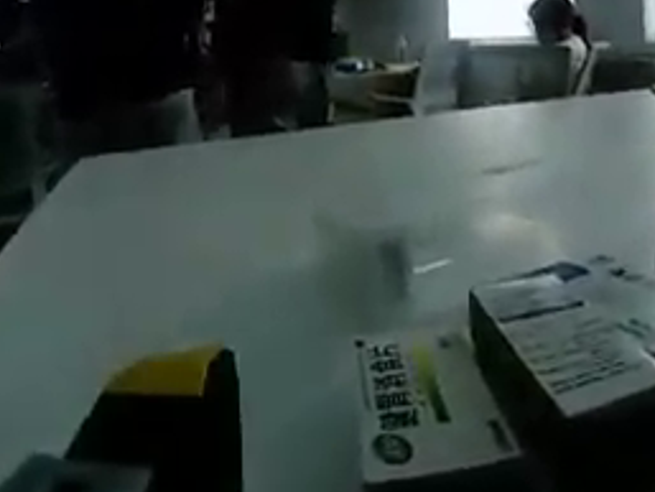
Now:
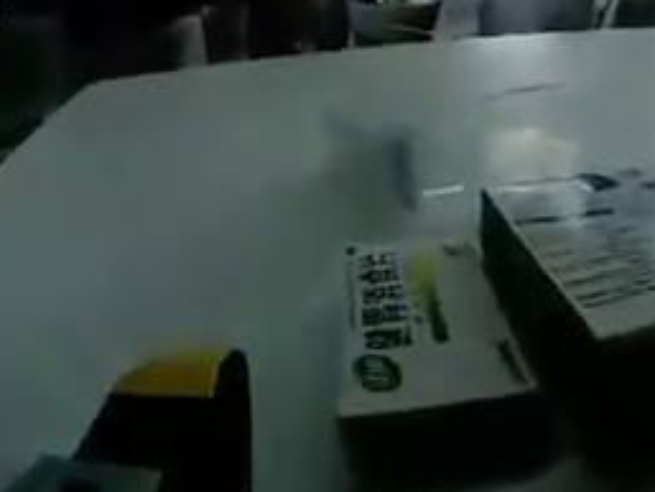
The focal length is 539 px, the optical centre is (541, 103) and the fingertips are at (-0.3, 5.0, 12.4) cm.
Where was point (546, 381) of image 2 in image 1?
[529, 449]
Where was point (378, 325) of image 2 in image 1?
[389, 408]
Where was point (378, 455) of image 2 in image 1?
out of view
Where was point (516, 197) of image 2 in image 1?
[498, 295]
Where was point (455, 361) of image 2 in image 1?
[455, 437]
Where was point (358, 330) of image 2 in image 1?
[373, 412]
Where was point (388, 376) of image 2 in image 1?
[401, 450]
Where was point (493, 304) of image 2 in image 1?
[483, 389]
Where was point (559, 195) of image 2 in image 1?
[535, 290]
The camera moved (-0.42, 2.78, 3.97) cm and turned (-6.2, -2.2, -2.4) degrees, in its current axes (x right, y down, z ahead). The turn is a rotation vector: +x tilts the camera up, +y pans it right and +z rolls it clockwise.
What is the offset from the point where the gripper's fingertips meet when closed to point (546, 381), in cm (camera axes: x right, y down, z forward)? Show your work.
Match in image 1: (529, 449)
Lens distortion: too large to triangulate
Estimated depth ≈ 15.6 cm
Right of the camera ≈ 0.2 cm
Down from the camera ≈ 8.9 cm
Offset = (right, down, depth) - fingertips = (0.2, 8.9, 15.6) - (-0.3, 5.0, 12.4) = (0.5, 3.9, 3.2) cm
Between the fingers? no
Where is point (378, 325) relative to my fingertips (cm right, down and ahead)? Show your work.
Match in image 1: (389, 408)
Lens distortion: too large to triangulate
Estimated depth ≈ 17.5 cm
Right of the camera ≈ -5.8 cm
Down from the camera ≈ 7.9 cm
Offset = (right, down, depth) - fingertips = (-5.8, 7.9, 17.5) - (-0.3, 5.0, 12.4) = (-5.5, 2.9, 5.1) cm
Between the fingers? no
